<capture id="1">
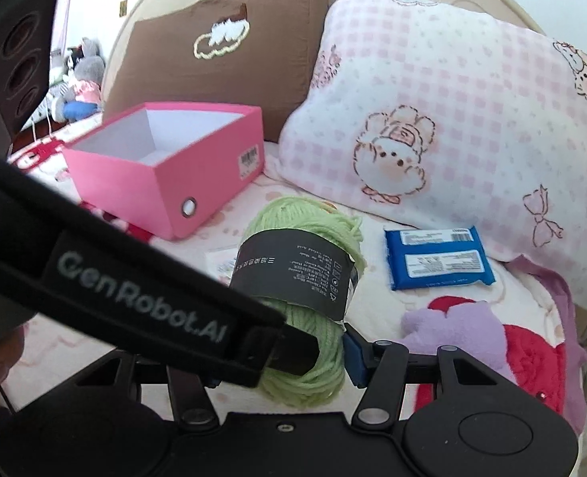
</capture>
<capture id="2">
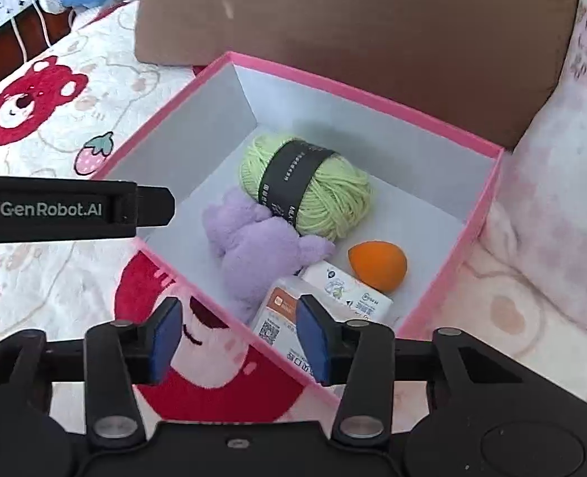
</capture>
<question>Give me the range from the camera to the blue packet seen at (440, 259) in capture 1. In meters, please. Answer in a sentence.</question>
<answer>Measured from the camera, the blue packet seen at (440, 259) in capture 1 is 0.298 m away.</answer>
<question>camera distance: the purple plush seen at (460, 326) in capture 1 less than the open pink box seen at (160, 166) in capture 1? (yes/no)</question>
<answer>Yes</answer>
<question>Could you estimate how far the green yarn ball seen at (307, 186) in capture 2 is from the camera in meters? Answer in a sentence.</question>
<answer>The distance from the camera to the green yarn ball seen at (307, 186) in capture 2 is 0.335 m.</answer>
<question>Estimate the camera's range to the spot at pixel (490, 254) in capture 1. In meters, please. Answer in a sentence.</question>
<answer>From the lens, the spot at pixel (490, 254) in capture 1 is about 0.319 m away.</answer>
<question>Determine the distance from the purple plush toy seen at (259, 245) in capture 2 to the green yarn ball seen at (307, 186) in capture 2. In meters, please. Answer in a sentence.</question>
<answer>Measured point to point, the purple plush toy seen at (259, 245) in capture 2 and the green yarn ball seen at (307, 186) in capture 2 are 0.062 m apart.</answer>
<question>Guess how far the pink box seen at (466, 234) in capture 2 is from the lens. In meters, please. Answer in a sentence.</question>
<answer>The depth of the pink box seen at (466, 234) in capture 2 is 0.259 m.</answer>
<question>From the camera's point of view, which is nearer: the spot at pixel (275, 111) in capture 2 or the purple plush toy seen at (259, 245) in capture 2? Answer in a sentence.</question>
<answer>Of the two, the spot at pixel (275, 111) in capture 2 and the purple plush toy seen at (259, 245) in capture 2, the one nearest the camera is the purple plush toy seen at (259, 245) in capture 2.</answer>
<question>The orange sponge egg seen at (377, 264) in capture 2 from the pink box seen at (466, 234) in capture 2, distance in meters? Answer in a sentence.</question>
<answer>The 3D distance between the orange sponge egg seen at (377, 264) in capture 2 and the pink box seen at (466, 234) in capture 2 comes to 0.089 m.</answer>
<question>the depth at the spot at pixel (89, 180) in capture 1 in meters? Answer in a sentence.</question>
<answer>The z-distance from the camera to the spot at pixel (89, 180) in capture 1 is 0.374 m.</answer>
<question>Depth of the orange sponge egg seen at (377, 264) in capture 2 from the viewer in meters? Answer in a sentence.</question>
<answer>Relative to the camera, the orange sponge egg seen at (377, 264) in capture 2 sits at a depth of 0.331 m.</answer>
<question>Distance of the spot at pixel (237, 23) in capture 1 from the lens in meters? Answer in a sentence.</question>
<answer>The spot at pixel (237, 23) in capture 1 lies at roughly 0.454 m from the camera.</answer>
